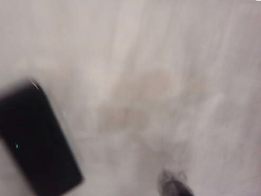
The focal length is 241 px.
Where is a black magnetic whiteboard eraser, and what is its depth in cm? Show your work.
Pixel: (34, 141)
Edges: (12, 155), (61, 129)
Apparent size = √((61 − 12)² + (155 − 129)²) = 55 px
True size ≈ 5.5 cm
Distance from the camera = focal length × true size ÷ apparent size = 241 × 5.5 ÷ 55 = 24.1 cm
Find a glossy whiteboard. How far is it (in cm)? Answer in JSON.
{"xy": [145, 55], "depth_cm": 28.2}
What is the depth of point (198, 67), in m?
0.32
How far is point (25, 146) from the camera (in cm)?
24.9
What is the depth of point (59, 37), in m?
0.23
